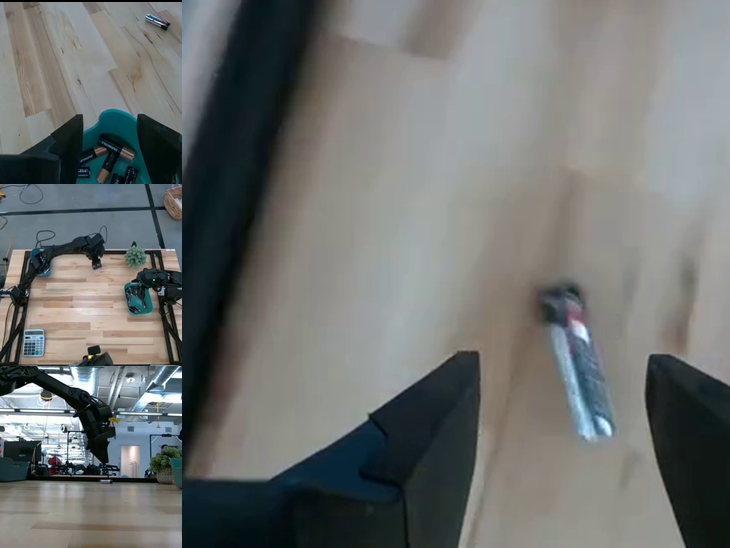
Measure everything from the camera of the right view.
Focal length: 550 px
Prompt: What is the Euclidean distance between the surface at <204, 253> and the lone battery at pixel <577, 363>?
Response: About 0.124 meters

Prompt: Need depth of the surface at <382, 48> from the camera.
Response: About 0.196 meters

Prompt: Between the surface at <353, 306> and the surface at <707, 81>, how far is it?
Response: About 0.147 meters

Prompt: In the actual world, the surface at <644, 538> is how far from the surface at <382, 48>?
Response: About 0.190 meters

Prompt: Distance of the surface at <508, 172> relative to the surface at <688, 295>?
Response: About 0.075 meters

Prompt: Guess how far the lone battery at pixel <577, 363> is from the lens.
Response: About 0.177 meters

